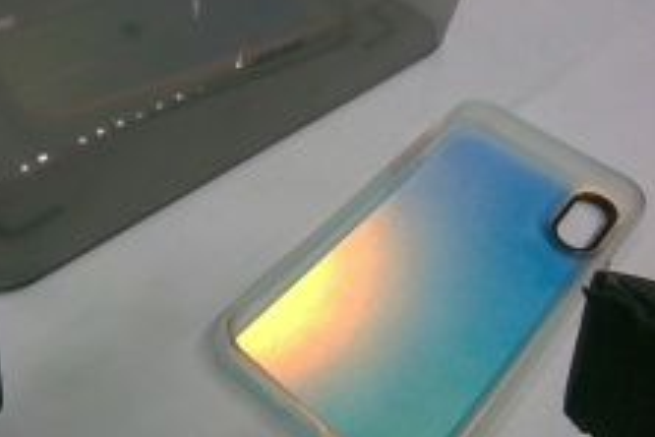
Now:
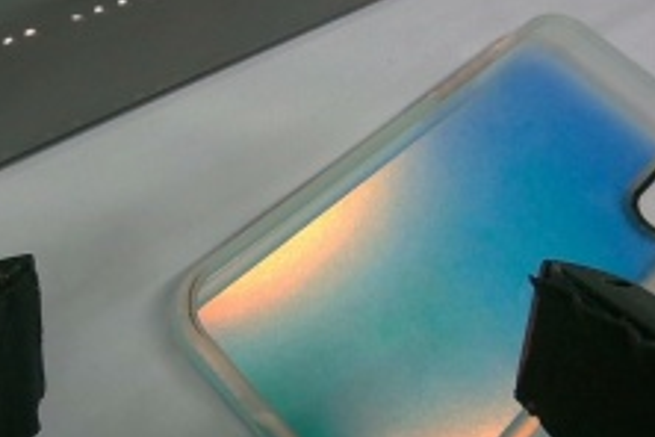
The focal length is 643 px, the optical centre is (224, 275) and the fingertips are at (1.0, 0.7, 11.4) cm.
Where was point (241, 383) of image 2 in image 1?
[274, 384]
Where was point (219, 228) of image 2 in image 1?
[246, 278]
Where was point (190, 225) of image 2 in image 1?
[223, 279]
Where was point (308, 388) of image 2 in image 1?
[324, 383]
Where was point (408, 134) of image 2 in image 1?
[377, 197]
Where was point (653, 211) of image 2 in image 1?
[569, 234]
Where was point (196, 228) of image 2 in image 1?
[228, 281]
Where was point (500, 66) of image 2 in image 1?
[439, 142]
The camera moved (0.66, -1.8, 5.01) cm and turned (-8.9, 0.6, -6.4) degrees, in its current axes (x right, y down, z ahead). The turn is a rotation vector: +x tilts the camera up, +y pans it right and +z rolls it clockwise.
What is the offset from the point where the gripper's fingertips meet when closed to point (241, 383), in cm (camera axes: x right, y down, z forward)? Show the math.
In image 1: (274, 384)
Lens distortion: small
With the camera's turn undone = (274, 384) rotated by (8.9, -0.6, 6.4) degrees = (260, 288)
Parallax in y = 288 - 383 = -95 px
Pixels from centre = 288 - 275 = 13 px
Depth = (focal length * move down - pixels from centre * move ahead) / parallax = (643 * (-1.8) - 13 * 5.01) / (-95) = (-1157.4 - 65.13) / (-95) = -1222.53 / (-95) = 12.9 cm
Right of the camera = (x - centre x) * depth / focal length = (241 - 224) * 12.9 / 643 = 0.3 cm
Down from the camera = (y - centre y) * depth / focal length = (383 - 275) * 12.9 / 643 = 2.2 cm
Offset = (right, down, depth) - fingertips = (0.3, 2.2, 12.9) - (1.0, 0.7, 11.4) = (-0.7, 1.5, 1.5) cm
Between the fingers? no
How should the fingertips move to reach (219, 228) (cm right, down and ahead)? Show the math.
In image 1: (246, 278)
Lens distortion: small
With the camera's turn undone = (246, 278) rotated by (8.9, -0.6, 6.4) degrees = (245, 180)
Parallax in y = 180 - 228 = -48 px
Pixels from centre = 180 - 275 = -95 px
Depth = (focal length * move down - pixels from centre * move ahead) / parallax = (643 * (-1.8) - (-95) * 5.01) / (-48) = (-1157.4 - (-475.95)) / (-48) = -681.45 / (-48) = 14.2 cm
Right of the camera = (x - centre x) * depth / focal length = (219 - 224) * 14.2 / 643 = -0.1 cm
Down from the camera = (y - centre y) * depth / focal length = (228 - 275) * 14.2 / 643 = -1.0 cm
Offset = (right, down, depth) - fingertips = (-0.1, -1.0, 14.2) - (1.0, 0.7, 11.4) = (-1.1, -1.7, 2.8) cm
Between the fingers? no
